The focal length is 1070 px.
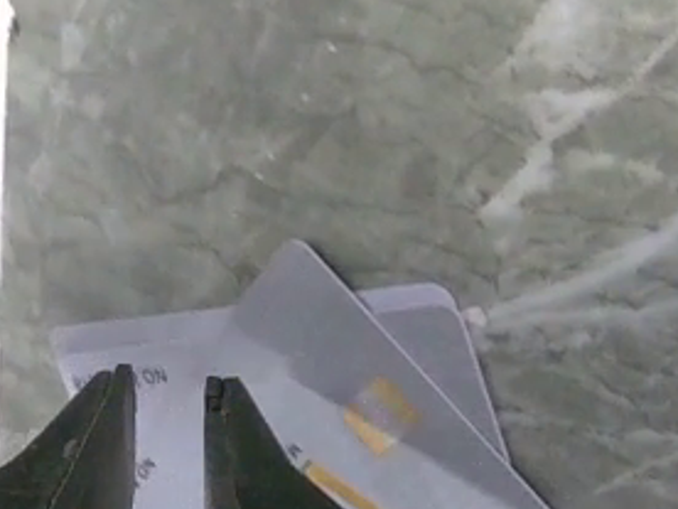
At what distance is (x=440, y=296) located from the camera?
0.142 m

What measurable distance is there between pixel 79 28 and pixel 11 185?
37 millimetres

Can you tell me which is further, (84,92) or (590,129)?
(84,92)

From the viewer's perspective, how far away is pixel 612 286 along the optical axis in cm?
12.8

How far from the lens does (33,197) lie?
18.3 centimetres

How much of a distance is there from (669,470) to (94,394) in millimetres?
70

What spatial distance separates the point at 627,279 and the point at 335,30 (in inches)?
1.85

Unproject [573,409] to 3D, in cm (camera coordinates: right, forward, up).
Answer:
(2.9, 13.7, -1.9)

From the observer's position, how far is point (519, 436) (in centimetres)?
14.2

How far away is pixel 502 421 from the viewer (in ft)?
0.471

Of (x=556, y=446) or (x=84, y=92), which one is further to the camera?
(x=84, y=92)

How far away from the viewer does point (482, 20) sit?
4.96 inches

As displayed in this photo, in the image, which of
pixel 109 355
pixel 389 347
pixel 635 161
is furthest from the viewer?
pixel 109 355

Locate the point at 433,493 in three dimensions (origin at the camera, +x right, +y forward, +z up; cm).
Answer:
(1.3, 15.3, -3.4)

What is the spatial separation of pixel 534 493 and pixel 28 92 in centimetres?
10.2

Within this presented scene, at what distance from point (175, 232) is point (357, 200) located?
0.035 meters

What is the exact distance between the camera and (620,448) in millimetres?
135

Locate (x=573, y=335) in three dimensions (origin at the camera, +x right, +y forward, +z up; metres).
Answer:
(0.028, 0.133, -0.010)

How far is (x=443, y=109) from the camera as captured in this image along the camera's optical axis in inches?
5.22

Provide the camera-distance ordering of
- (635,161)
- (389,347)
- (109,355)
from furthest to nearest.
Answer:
(109,355) > (389,347) > (635,161)

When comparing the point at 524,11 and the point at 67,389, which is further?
the point at 67,389

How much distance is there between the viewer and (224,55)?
0.488ft

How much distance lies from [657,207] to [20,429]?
13.7cm
